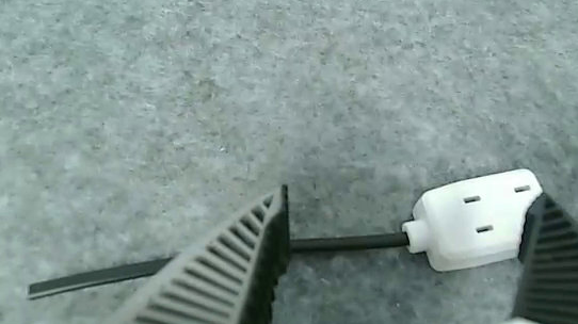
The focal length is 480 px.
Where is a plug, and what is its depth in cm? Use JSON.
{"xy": [467, 225], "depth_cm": 16.1}
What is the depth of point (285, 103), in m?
0.18
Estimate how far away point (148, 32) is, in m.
0.19
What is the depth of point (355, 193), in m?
0.17
